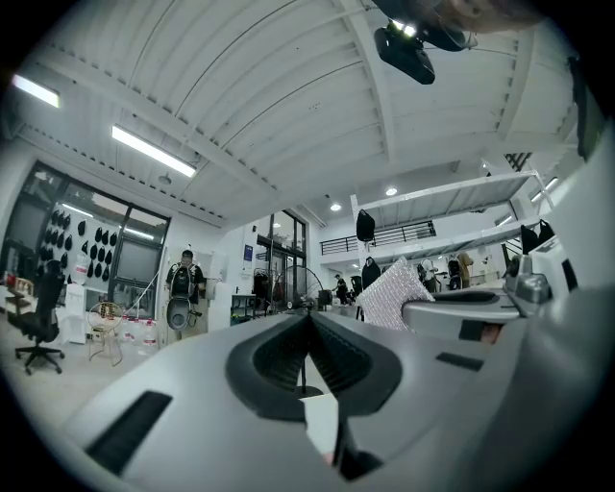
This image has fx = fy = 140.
Of the two, the scrubber at pixel column 394, row 293 and the point at column 266, row 248, which is closest to the camera?
Answer: the scrubber at pixel column 394, row 293
Give the depth of the point at column 200, row 242 relative to the camera. [m] Roughly is fine.
Answer: 2.9 meters
Along the viewing direction, how far away is the point at column 251, row 172? [m] Roughly is fine.
Answer: 2.0 meters
Does the point at column 192, row 188 lie farther from the camera than the point at column 378, row 323? Yes or no?
Answer: yes
Estimate the distance between the camera and the point at column 345, row 183. [m] Roughly is fine.
Answer: 2.0 meters
How far are the point at column 251, row 172 and the scrubber at pixel column 394, row 293 from each other? [m] Roughly is fine.
Answer: 2.4 meters
Say the depth of the point at column 173, row 233. [m] Roughly is fine.
Answer: 2.4 meters
